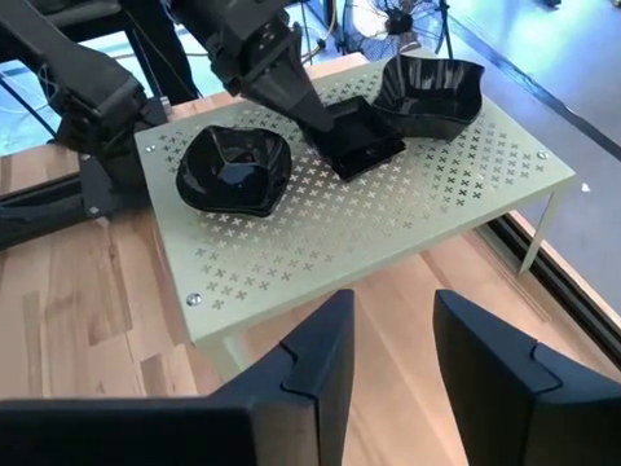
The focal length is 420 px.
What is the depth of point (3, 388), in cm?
39.5
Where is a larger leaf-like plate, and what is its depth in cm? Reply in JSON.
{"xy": [431, 89], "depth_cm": 38.2}
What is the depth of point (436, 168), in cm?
35.0
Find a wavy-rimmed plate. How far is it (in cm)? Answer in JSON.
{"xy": [238, 168], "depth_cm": 32.5}
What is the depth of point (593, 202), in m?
1.66
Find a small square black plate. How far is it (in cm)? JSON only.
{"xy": [360, 137], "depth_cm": 34.9}
